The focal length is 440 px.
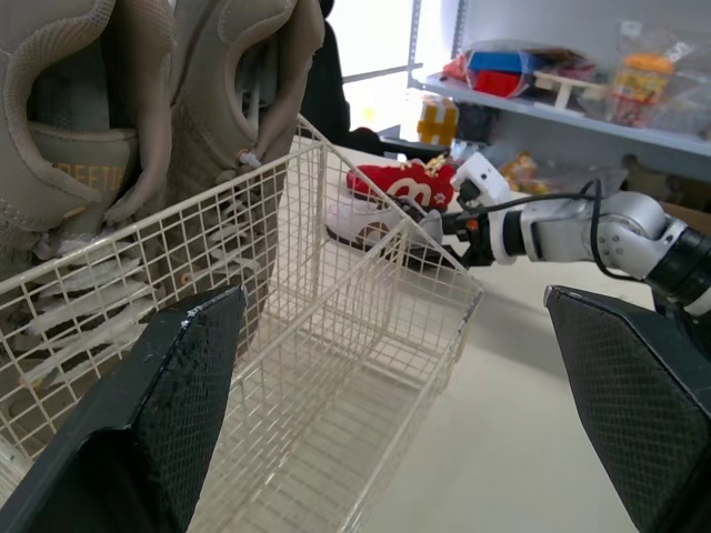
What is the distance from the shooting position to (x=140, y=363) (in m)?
0.06

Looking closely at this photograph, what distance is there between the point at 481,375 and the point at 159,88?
0.33m

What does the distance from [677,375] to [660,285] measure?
14.74 inches

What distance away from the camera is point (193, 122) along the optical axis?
0.751 feet

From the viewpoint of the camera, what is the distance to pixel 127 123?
19.0cm

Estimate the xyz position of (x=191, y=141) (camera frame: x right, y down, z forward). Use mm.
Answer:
(-89, -67, 234)

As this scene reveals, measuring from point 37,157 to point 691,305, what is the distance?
0.45 m

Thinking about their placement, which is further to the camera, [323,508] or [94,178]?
[323,508]

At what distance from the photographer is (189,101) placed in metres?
0.23

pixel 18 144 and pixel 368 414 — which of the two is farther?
pixel 368 414

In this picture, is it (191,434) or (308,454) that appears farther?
(308,454)

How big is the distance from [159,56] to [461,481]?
0.31 m

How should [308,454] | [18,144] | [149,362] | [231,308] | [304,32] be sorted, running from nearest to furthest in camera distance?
1. [149,362]
2. [231,308]
3. [18,144]
4. [304,32]
5. [308,454]

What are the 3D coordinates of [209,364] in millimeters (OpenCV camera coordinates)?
(-26, 17, 78)

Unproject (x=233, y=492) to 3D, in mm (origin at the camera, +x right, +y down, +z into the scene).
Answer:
(-81, 147, 285)

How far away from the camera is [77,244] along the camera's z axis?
0.18 meters

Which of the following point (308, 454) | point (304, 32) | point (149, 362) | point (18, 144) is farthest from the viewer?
point (308, 454)

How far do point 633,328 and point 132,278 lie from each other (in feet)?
0.70

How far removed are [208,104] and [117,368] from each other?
0.634 feet

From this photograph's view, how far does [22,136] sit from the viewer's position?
142 millimetres

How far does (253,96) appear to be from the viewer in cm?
24.2

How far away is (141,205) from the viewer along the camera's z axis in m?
0.19

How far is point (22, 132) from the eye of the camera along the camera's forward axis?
142mm
